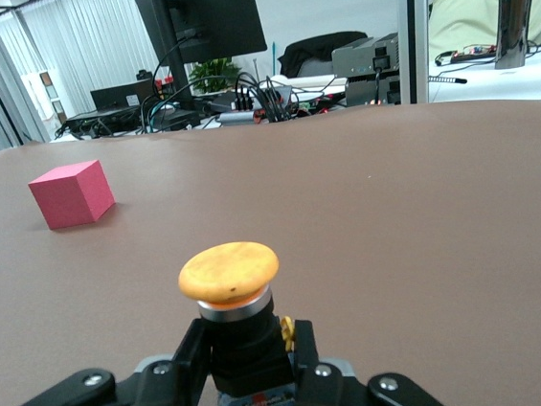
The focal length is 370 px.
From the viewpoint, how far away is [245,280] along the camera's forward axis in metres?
0.129

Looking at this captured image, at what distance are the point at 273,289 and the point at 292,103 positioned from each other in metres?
0.668

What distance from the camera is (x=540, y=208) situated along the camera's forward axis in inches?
10.96

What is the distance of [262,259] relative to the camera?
0.138 metres

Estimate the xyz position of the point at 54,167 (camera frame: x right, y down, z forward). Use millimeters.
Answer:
(-453, -75, 780)

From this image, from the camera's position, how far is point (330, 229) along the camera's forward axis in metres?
0.312

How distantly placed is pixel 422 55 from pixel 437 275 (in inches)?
19.03

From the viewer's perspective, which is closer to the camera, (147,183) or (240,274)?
(240,274)

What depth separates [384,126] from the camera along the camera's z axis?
56.7cm

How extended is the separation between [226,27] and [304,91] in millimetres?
266

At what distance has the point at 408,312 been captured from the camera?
0.681ft

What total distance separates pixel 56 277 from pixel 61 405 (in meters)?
0.269

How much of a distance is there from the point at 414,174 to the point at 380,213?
0.286 feet

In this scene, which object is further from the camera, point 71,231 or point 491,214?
point 71,231

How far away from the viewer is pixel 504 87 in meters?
0.710

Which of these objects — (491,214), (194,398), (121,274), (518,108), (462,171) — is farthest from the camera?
(518,108)

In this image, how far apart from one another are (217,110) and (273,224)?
2.513 ft

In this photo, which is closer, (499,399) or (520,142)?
(499,399)

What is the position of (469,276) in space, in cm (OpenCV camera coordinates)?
(12.3, 4.5, 22.5)

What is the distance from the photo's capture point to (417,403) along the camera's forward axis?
3.88 inches

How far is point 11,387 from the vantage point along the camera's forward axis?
0.215m

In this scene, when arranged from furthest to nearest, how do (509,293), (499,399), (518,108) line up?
(518,108) → (509,293) → (499,399)

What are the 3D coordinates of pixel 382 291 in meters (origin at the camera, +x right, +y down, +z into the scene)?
(0.070, 0.055, 0.228)
